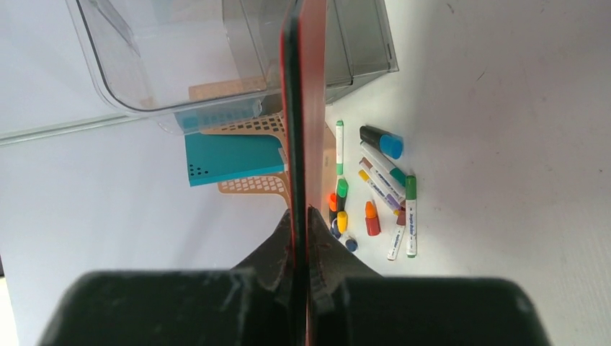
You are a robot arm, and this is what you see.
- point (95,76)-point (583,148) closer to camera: Point (583,148).
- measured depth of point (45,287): 89.1 cm.
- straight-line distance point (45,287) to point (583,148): 121.1 cm.
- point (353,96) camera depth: 50.6 cm.
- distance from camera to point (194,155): 71.2 cm.
